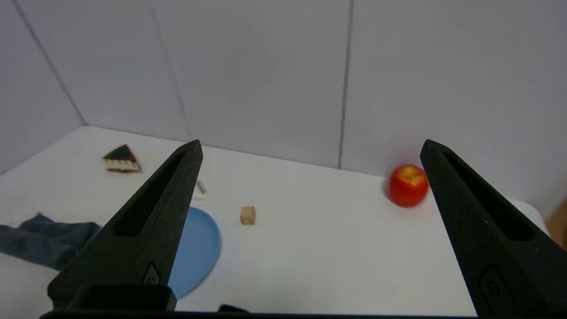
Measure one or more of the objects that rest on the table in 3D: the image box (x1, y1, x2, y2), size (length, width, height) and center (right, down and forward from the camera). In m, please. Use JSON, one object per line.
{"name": "small wooden cube", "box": [240, 206, 256, 225], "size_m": [0.028, 0.026, 0.027], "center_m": [-0.067, 0.113, 0.557]}
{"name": "red apple", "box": [388, 164, 429, 207], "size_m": [0.064, 0.061, 0.066], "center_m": [0.244, 0.057, 0.570]}

